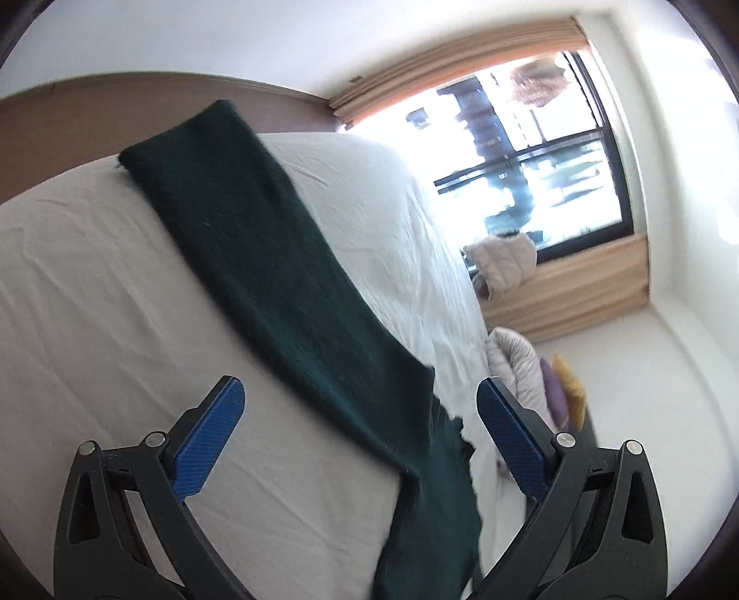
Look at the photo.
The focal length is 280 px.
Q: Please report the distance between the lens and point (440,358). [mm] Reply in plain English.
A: Along the camera's viewing axis, point (440,358) is 595mm out.
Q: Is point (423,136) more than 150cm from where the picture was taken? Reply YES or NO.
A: YES.
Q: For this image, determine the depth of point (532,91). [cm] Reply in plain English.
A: Measured from the camera, point (532,91) is 189.2cm away.
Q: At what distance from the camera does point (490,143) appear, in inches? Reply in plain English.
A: Point (490,143) is at a depth of 114.8in.
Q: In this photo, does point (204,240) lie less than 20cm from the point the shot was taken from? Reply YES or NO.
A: YES.
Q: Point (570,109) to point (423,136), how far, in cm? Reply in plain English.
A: The estimated distance from point (423,136) to point (570,109) is 191.8cm.
